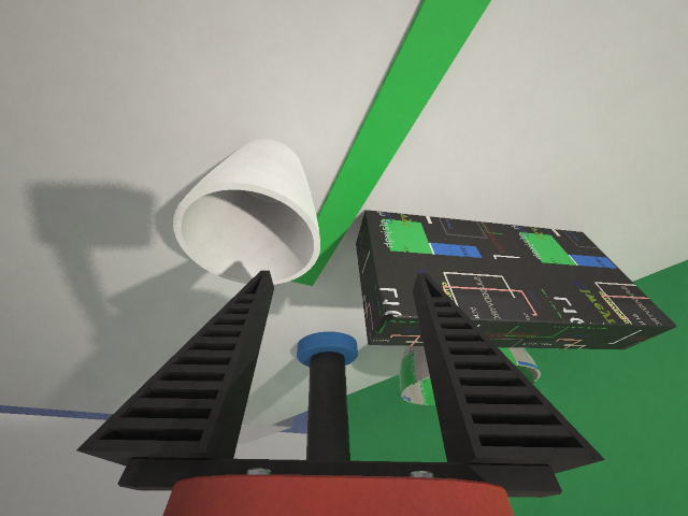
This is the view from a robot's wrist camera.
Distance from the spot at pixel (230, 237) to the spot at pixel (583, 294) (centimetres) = 24 centimeters
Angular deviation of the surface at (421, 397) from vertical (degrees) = 4 deg
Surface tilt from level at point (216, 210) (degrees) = 80 deg
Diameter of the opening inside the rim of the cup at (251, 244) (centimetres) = 6 centimeters
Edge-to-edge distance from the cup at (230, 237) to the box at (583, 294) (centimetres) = 4 centimeters
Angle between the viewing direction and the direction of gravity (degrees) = 48 deg
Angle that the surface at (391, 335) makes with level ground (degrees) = 0 deg
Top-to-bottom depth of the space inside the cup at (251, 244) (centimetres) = 6 centimeters
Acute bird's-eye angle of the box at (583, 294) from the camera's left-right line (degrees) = 9 deg
